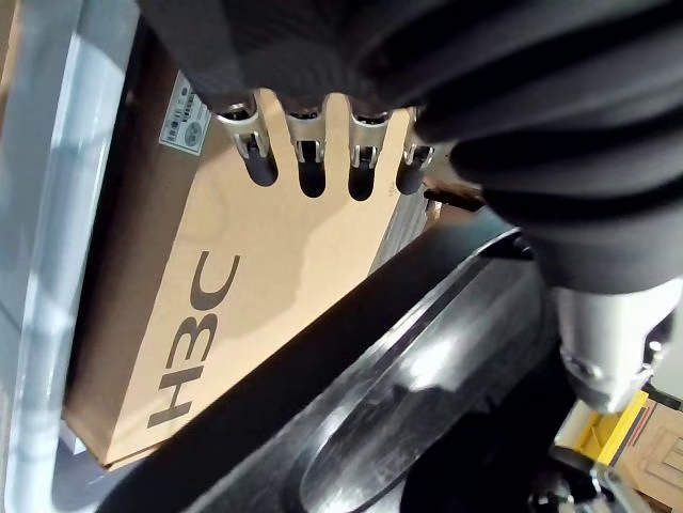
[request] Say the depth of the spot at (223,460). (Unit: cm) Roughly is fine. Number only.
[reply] 9
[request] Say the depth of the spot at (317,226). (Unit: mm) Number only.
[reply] 295
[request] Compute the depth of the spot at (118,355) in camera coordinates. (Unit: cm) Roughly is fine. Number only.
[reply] 23
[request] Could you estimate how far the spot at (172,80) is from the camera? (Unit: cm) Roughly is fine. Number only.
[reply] 20
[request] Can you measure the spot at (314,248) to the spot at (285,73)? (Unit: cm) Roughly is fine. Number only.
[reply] 23
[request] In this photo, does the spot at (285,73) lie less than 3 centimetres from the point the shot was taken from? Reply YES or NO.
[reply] NO.
